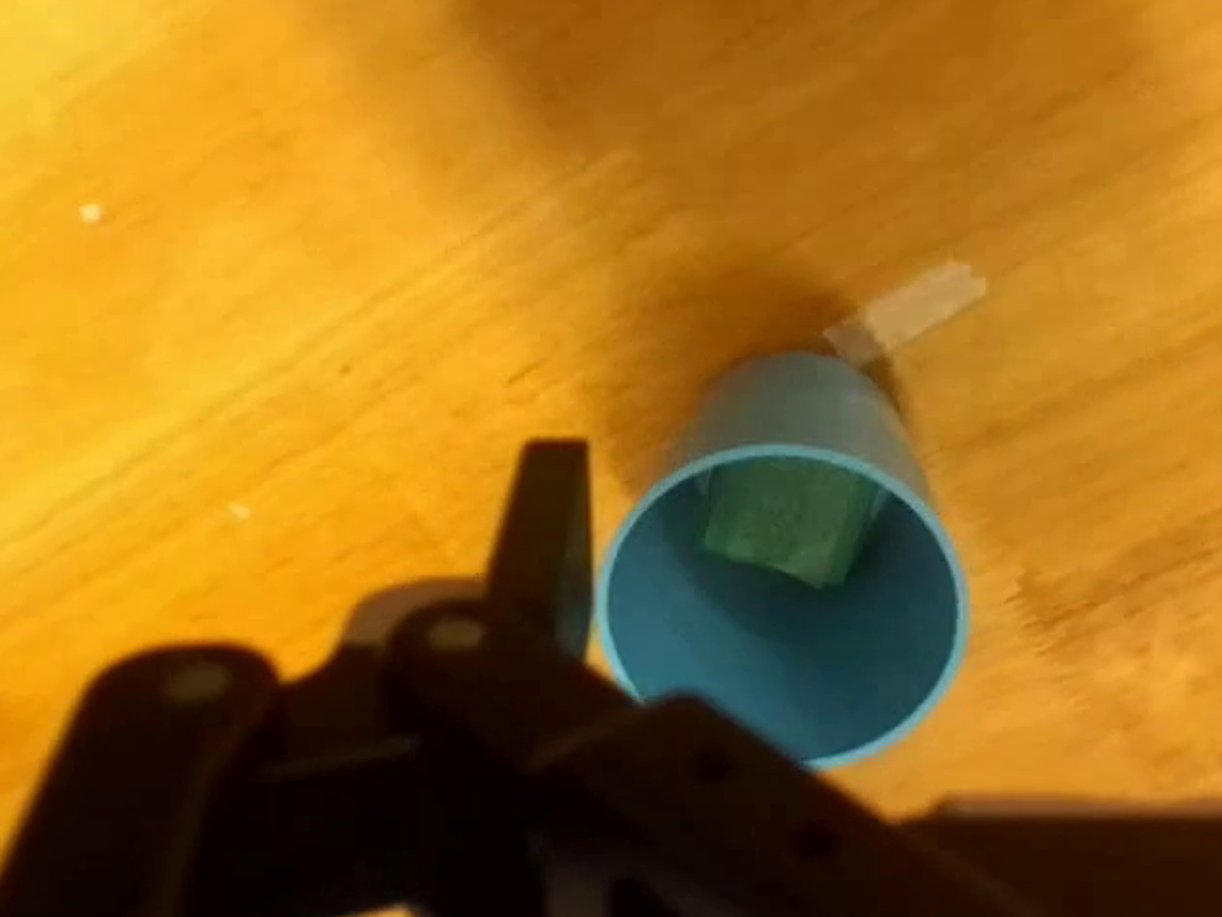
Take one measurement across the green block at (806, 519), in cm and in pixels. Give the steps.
True size ≈ 4.1 cm
Opposite edges: (705, 488), (865, 538)
Size in the image = sqrt((865 - 705)^2 + (538 - 488)^2) = 168 px
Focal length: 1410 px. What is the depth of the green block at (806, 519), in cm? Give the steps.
Depth = focal length * true size / size in the image = 1410 * 4.1 / 168 = 34.4 cm
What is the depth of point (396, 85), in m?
0.34
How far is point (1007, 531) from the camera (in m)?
0.37
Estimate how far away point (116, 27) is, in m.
0.34
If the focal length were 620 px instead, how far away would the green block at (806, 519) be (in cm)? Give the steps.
Depth = focal length * true size / size in the image = 620 * 4.1 / 168 = 15.1 cm
